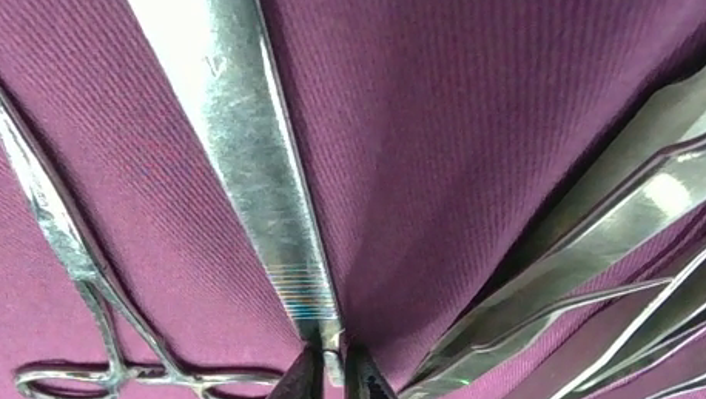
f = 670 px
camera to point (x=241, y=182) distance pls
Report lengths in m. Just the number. 0.082
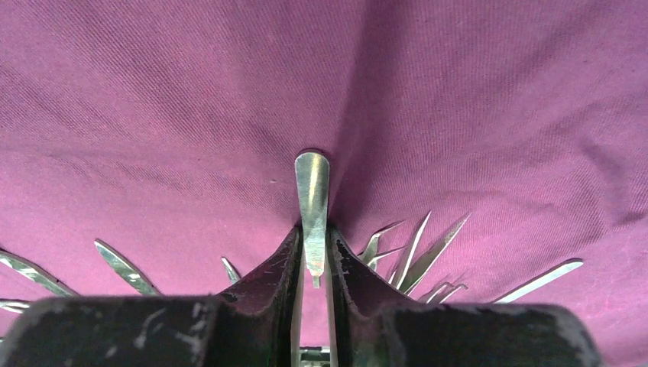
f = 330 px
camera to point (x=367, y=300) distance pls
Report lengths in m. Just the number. 0.070
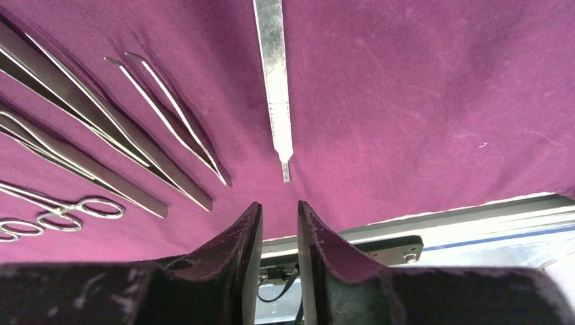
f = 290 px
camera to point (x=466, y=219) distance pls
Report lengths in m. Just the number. 0.272
